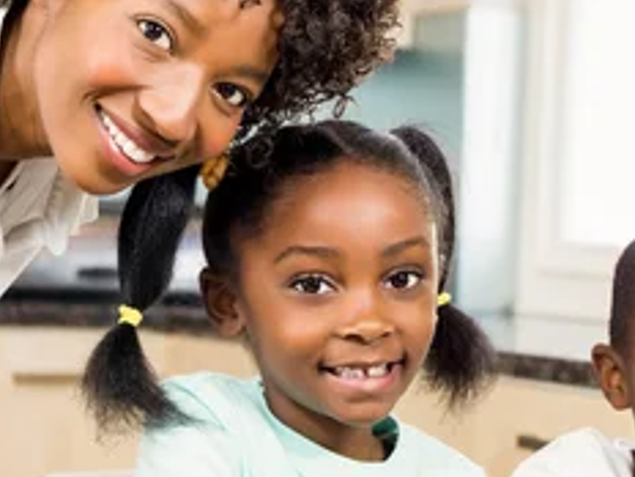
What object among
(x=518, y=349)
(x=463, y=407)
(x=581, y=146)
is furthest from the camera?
(x=581, y=146)

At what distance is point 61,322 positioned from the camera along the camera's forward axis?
3367 millimetres

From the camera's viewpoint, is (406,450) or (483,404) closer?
(406,450)

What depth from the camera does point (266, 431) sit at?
57.4 inches

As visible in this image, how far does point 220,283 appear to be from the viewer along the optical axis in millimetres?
1509

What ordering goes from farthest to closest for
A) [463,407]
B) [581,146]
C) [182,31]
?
[581,146] > [463,407] > [182,31]

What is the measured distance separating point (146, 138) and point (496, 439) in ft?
5.36

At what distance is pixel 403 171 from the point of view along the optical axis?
4.88 feet

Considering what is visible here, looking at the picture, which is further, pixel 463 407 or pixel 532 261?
pixel 532 261

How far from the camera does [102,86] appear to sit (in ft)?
4.45

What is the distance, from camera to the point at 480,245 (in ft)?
12.5

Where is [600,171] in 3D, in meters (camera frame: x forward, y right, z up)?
(3.74, 0.51, 0.12)

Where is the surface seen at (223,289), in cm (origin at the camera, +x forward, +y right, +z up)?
(151, -7, -4)

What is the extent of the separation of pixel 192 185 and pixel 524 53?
239cm

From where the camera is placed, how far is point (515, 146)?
12.7 feet

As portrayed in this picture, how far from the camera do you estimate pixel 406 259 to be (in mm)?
1455

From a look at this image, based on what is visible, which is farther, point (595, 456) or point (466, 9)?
point (466, 9)

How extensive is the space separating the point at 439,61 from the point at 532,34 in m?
0.18

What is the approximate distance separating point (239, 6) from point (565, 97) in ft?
8.24

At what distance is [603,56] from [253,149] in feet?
7.76

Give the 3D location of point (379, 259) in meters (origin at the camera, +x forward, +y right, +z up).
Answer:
(1.44, 0.04, -0.01)

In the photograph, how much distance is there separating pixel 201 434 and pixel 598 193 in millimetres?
2451

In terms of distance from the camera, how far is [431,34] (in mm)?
3879
